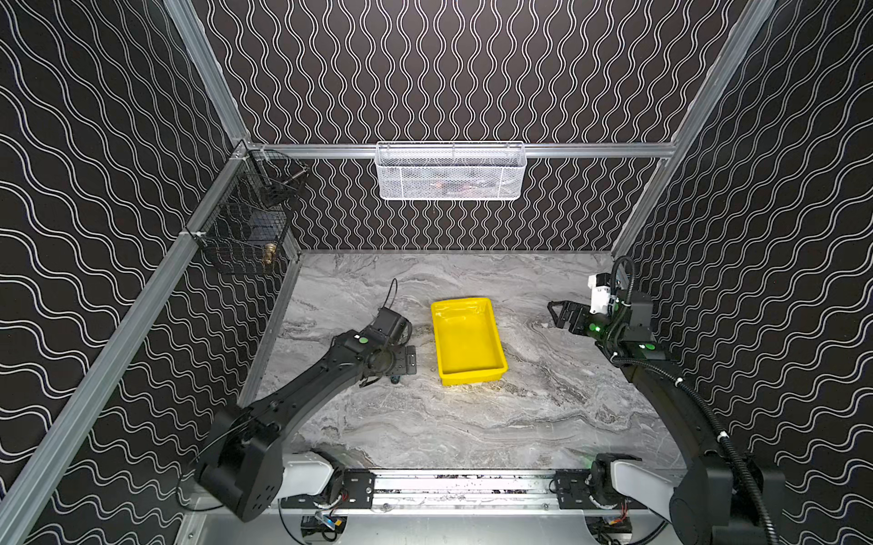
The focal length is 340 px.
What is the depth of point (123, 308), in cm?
58.7
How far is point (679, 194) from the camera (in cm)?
95.9
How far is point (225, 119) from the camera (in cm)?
86.7
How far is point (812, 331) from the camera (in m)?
0.591
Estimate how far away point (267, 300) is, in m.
1.093
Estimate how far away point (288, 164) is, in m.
1.009
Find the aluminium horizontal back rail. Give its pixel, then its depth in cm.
(253, 151), 92.8 cm
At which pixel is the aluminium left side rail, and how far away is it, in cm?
(166, 295), 63.6 cm
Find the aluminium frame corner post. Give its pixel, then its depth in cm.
(729, 48), 76.2 cm
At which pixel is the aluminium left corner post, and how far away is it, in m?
(191, 31), 0.722 m
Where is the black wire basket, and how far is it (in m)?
(247, 224), 0.935 m
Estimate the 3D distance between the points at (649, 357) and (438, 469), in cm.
52.0
